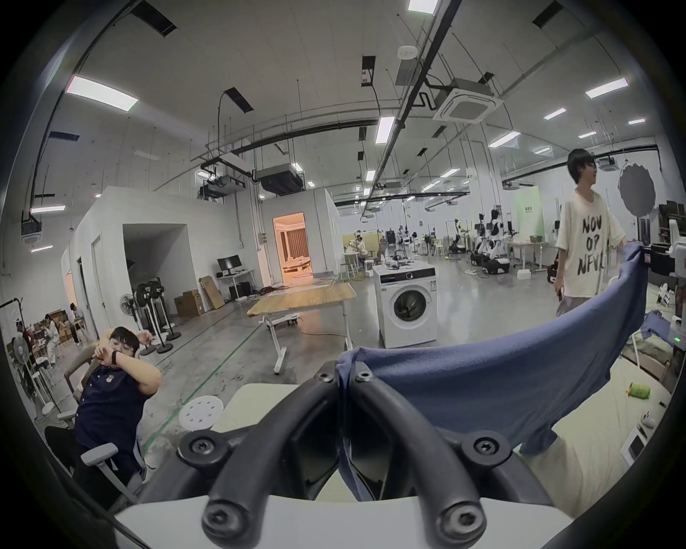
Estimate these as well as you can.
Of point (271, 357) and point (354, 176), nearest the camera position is point (271, 357).
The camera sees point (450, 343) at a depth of 194 centimetres.
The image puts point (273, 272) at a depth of 706 centimetres.
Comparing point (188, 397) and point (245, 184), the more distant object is point (245, 184).
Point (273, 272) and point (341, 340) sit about 529 centimetres from each other.
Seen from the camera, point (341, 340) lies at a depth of 250 centimetres.
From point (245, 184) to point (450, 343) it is 689 centimetres.
